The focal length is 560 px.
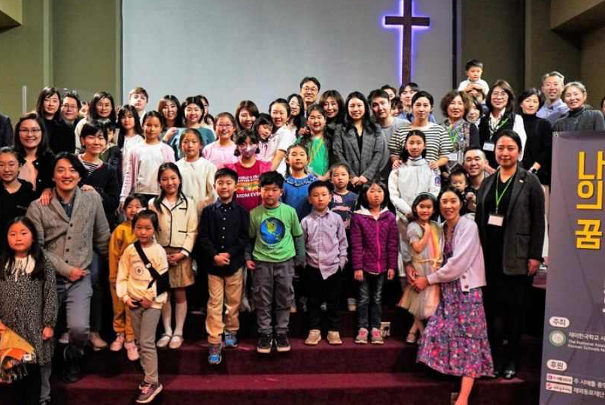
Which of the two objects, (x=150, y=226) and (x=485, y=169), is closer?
(x=150, y=226)

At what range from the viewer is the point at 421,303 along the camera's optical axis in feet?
12.4

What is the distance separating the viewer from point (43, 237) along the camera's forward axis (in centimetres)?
335

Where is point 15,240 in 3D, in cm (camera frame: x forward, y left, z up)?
(302, 160, -21)

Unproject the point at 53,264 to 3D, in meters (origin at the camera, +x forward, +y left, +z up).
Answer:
(3.29, 1.50, -0.38)

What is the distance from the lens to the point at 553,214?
346 centimetres

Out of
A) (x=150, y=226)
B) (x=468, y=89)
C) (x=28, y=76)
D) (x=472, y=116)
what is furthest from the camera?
(x=28, y=76)

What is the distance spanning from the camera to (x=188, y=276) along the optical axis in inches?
147

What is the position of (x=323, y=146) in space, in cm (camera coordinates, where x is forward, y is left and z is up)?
(462, -17, 46)

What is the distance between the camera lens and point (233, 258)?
3.72 metres

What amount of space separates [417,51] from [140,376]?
725 centimetres

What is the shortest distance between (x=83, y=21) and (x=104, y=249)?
20.2 feet

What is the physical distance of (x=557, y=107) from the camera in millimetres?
5782

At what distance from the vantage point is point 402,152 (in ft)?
14.3

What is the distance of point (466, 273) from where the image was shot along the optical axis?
354 cm

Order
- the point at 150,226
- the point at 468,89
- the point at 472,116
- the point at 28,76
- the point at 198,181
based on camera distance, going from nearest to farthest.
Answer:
1. the point at 150,226
2. the point at 198,181
3. the point at 472,116
4. the point at 468,89
5. the point at 28,76

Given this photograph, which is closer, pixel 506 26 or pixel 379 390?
pixel 379 390

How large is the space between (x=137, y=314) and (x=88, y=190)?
0.90 metres

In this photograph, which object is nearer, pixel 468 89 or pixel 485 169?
pixel 485 169

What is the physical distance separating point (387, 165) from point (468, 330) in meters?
1.60

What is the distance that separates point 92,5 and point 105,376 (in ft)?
22.2

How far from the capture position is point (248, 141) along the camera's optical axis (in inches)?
164

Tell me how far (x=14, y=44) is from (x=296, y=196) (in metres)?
6.35
